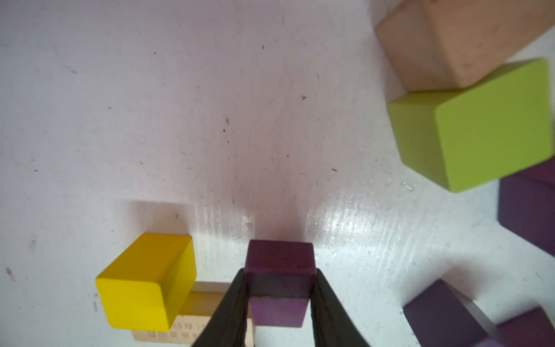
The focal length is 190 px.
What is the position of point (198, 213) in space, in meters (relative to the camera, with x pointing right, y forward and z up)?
(-0.043, 0.105, -0.022)

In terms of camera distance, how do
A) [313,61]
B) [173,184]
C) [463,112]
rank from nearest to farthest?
[463,112], [313,61], [173,184]

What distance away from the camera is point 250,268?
8.2 centimetres

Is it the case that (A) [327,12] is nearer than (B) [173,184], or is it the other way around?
(A) [327,12]

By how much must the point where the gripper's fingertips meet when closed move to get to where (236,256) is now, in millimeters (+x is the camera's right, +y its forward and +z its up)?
(-24, 17, 4)

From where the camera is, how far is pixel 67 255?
0.391 feet

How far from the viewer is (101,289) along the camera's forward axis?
85 millimetres

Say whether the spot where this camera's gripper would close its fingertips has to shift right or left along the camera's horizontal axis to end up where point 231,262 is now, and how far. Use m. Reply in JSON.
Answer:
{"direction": "left", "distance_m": 0.028}

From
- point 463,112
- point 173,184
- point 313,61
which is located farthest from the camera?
point 173,184

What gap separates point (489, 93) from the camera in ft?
0.179

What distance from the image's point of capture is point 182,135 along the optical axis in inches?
3.62

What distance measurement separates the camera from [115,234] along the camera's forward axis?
4.41 inches

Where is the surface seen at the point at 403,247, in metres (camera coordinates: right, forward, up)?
(0.067, 0.103, -0.038)

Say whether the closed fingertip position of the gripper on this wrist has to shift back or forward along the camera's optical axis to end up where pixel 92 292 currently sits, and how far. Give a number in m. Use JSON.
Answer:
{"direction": "forward", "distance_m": 0.033}

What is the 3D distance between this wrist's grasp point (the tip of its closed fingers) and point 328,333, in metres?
0.035

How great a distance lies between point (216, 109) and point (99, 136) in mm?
60

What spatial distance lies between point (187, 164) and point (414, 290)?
0.141 meters

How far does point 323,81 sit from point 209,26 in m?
0.051

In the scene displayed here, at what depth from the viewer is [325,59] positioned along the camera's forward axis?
79 mm

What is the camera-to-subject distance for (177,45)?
0.264 feet

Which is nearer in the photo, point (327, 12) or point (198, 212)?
point (327, 12)

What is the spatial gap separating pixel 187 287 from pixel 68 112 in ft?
0.328

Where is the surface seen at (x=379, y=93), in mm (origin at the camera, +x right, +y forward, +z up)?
(43, 82, 30)

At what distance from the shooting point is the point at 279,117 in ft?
0.287

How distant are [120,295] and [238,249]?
54 mm

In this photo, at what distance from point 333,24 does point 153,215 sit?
0.122 meters

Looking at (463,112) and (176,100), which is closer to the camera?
(463,112)
